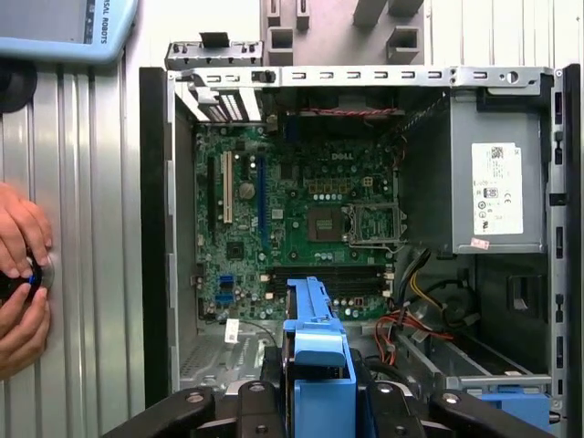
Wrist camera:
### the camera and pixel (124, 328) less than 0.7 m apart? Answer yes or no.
Yes

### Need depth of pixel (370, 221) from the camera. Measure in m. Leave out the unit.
0.444

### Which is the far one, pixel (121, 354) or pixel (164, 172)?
pixel (121, 354)

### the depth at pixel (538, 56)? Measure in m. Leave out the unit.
0.467

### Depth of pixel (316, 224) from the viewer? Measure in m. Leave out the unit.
0.443

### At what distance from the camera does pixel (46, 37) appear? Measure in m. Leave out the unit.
0.428

